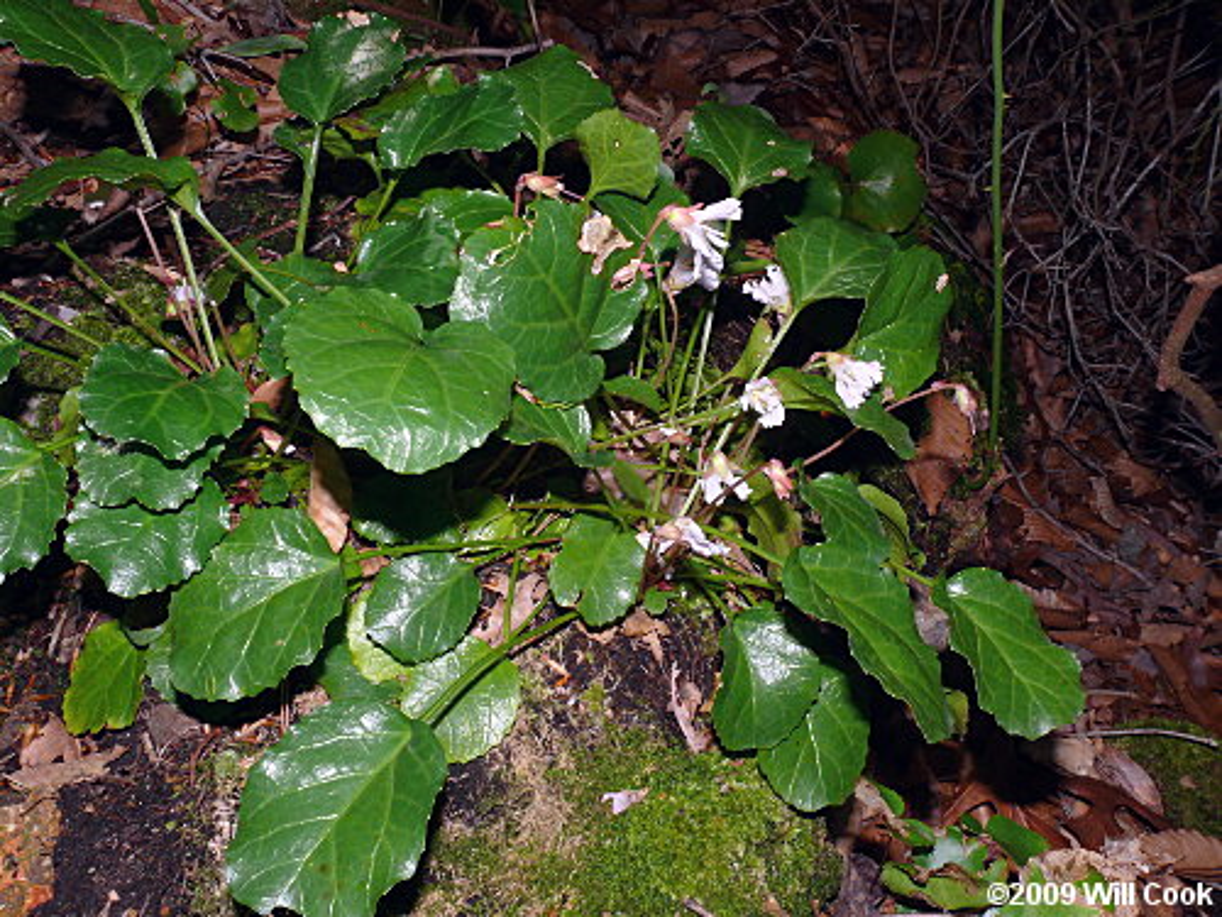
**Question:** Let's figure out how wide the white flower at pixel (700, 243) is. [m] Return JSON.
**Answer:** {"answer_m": 0.022}

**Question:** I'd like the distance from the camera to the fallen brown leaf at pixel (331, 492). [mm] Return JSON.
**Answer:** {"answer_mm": 377}

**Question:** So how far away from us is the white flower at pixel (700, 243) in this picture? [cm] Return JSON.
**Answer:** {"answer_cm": 34.1}

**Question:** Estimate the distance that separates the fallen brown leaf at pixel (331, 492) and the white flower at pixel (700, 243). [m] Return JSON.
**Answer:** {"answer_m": 0.121}

